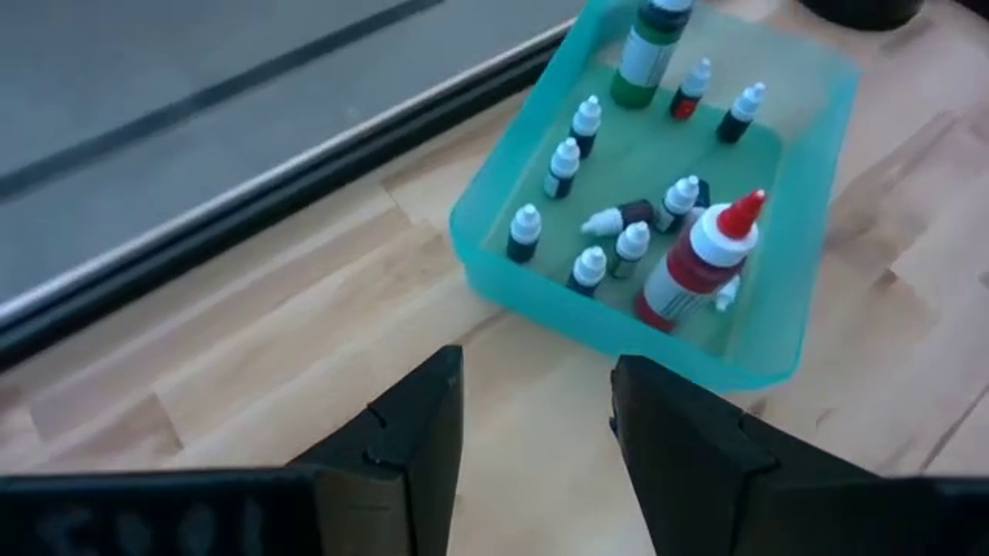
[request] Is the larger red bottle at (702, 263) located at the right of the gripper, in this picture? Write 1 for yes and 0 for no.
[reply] 1
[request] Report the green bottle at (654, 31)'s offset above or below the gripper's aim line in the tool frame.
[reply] up 0.100m
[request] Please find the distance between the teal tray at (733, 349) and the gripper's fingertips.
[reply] roughly 0.238m
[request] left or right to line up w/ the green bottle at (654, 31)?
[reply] right
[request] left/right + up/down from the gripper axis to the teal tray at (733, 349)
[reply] right 0.133m / down 0.087m
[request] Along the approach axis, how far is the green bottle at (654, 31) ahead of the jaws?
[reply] roughly 0.275m
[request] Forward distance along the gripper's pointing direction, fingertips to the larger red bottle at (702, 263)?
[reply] roughly 0.134m
